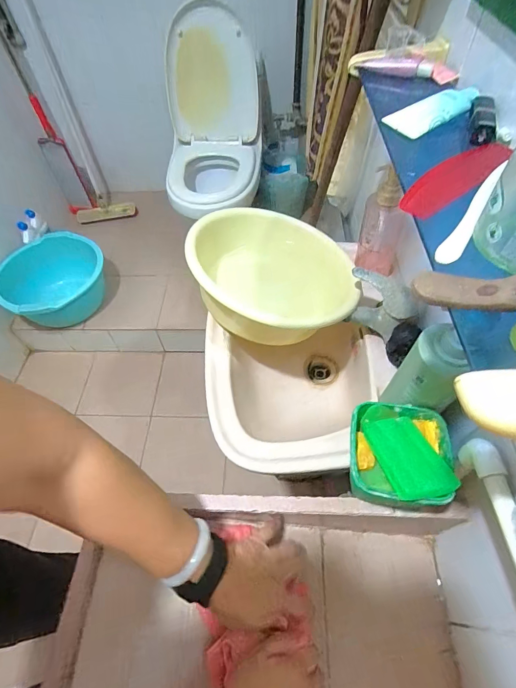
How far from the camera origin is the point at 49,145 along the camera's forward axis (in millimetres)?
1611

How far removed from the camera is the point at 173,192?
126.4cm

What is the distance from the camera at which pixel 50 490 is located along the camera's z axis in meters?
0.27

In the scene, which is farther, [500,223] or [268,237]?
[268,237]

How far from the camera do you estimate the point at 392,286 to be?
0.57 meters

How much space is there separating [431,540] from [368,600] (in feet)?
0.45

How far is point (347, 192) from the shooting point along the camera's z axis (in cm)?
112.9

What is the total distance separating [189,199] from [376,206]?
33.76 inches

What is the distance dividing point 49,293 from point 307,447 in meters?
1.32

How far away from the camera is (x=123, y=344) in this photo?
1517 millimetres

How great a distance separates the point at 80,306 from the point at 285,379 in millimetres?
1064

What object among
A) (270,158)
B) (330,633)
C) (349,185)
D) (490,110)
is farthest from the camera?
(270,158)

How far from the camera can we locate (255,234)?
71.0 cm

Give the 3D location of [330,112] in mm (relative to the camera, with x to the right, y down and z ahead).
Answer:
(203, -649, 1000)

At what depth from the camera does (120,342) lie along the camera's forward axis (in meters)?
1.51

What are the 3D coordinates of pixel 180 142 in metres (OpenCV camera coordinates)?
(-0.319, -0.827, 1.467)

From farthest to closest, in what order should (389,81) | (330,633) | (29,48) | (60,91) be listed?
(60,91)
(29,48)
(389,81)
(330,633)

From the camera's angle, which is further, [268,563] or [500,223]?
[268,563]

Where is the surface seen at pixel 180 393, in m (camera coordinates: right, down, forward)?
(-0.333, 0.215, 1.545)

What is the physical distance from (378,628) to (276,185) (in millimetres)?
1575

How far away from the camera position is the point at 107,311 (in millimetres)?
1498

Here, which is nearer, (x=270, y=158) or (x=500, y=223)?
(x=500, y=223)

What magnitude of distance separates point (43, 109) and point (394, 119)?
1.66 meters
